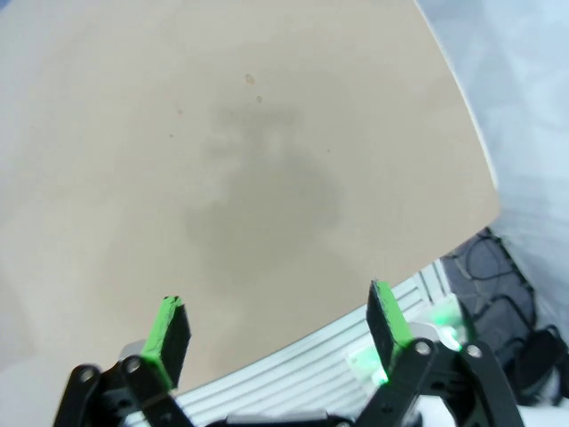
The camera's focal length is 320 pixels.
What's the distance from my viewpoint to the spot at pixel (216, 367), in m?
0.385 meters
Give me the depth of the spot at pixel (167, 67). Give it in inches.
11.7 inches
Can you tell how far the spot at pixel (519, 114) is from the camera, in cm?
86.6 centimeters
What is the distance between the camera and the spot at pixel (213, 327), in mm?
370 millimeters
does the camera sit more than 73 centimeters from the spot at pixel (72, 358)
no
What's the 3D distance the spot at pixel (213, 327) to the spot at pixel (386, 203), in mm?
253 millimeters
